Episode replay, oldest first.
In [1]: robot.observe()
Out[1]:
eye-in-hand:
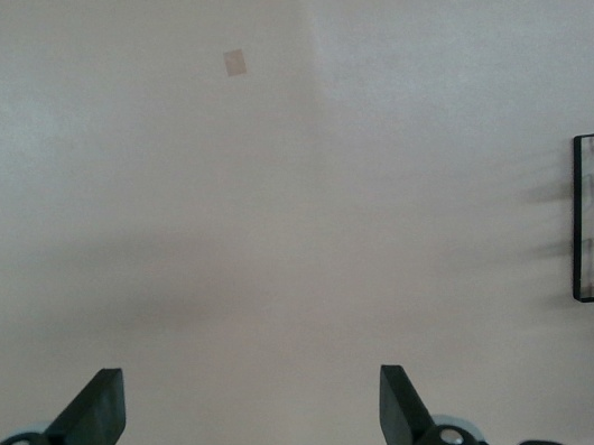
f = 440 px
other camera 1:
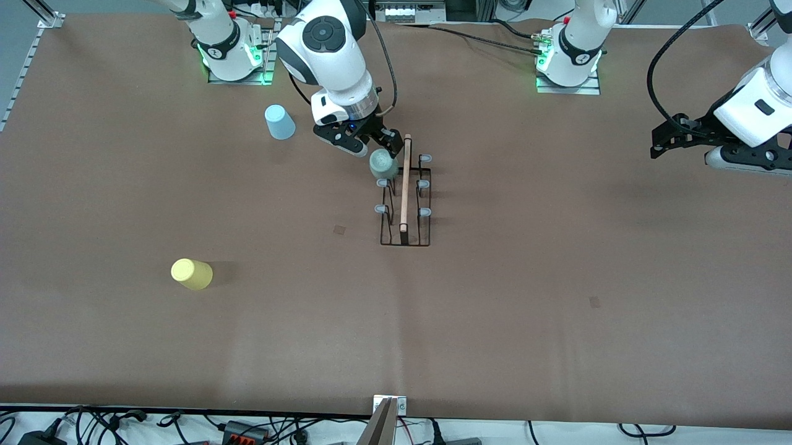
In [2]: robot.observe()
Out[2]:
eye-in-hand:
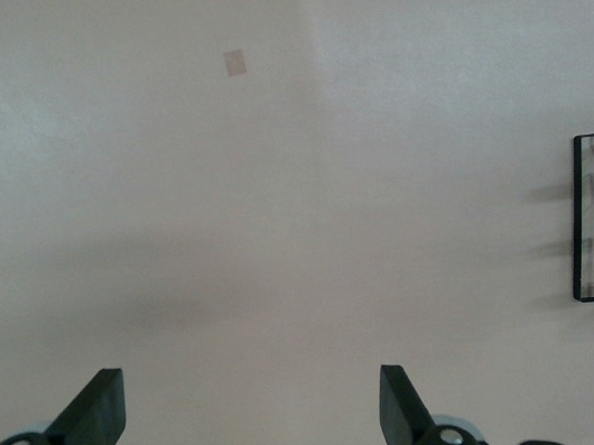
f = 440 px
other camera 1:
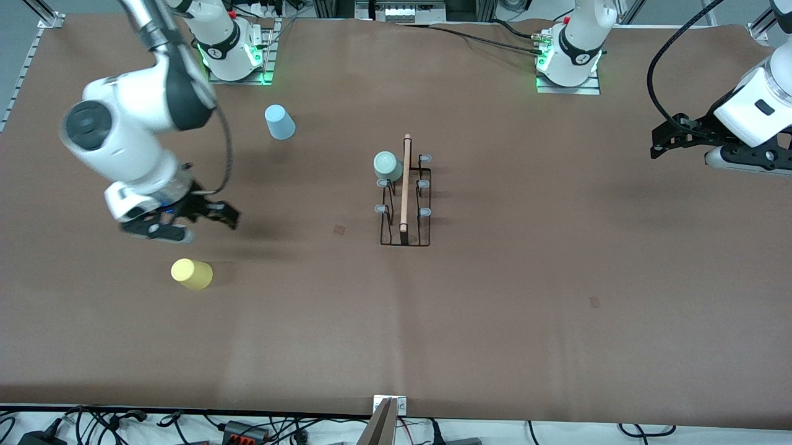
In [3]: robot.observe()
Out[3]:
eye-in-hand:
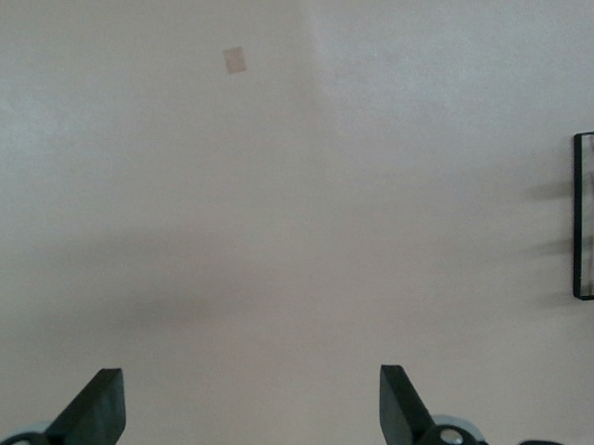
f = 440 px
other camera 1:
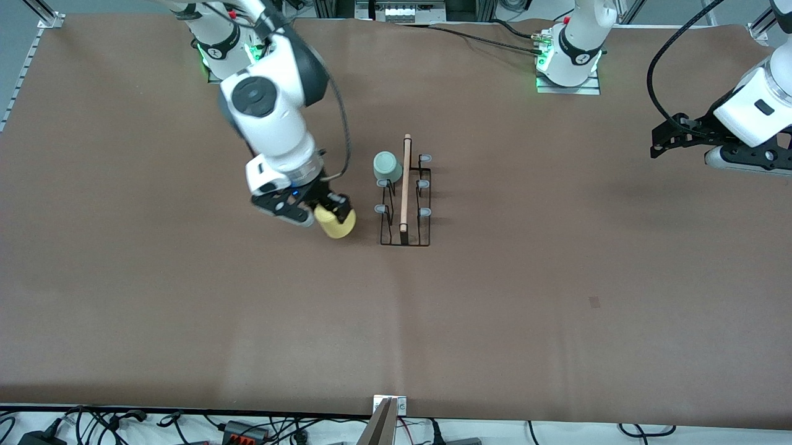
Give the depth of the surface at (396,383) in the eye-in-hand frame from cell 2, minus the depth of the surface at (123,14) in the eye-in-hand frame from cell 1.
-385 mm
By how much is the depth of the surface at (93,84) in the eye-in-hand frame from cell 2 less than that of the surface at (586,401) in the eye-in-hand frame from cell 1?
105 mm
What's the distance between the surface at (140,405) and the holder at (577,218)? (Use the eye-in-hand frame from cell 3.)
about 653 mm
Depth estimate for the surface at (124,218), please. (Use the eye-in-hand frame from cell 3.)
about 564 mm
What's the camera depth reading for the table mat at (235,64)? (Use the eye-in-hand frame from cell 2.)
about 537 mm
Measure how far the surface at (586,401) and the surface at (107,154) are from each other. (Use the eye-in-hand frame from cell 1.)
about 749 mm
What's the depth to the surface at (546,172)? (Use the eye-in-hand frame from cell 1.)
about 579 mm
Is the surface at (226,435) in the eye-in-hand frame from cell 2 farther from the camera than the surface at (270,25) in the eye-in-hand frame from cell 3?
yes
